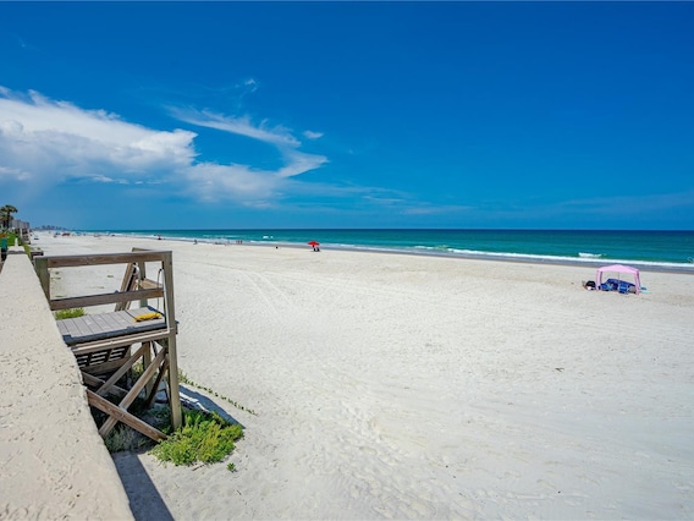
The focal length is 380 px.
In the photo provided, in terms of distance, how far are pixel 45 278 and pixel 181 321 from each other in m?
6.43

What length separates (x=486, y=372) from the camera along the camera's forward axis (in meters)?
7.08

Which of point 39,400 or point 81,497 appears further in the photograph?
point 39,400

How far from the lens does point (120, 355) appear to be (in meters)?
4.94

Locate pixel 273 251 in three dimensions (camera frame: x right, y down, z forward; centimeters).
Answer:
(-783, -96, 3954)

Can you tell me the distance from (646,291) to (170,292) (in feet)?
63.6

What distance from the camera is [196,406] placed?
5205 mm

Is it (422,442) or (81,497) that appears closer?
(81,497)

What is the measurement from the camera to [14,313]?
132 inches

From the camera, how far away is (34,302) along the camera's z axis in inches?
148

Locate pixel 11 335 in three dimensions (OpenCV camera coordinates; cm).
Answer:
(-254, 57, 279)

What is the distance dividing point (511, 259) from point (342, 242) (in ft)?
131

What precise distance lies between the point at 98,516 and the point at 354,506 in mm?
3024

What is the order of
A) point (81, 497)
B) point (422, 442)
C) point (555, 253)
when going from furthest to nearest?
point (555, 253), point (422, 442), point (81, 497)

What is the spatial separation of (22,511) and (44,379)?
1154mm

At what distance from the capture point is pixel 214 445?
429 cm

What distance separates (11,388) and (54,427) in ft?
1.91

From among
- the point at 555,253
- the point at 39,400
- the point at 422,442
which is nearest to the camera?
the point at 39,400

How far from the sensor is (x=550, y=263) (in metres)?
30.9

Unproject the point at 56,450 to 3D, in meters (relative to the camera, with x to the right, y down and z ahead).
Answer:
(-1.21, 0.79, 1.54)

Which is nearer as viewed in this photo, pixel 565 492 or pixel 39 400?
pixel 39 400

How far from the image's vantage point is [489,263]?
29334 mm

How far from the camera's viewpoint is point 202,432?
4.44 meters
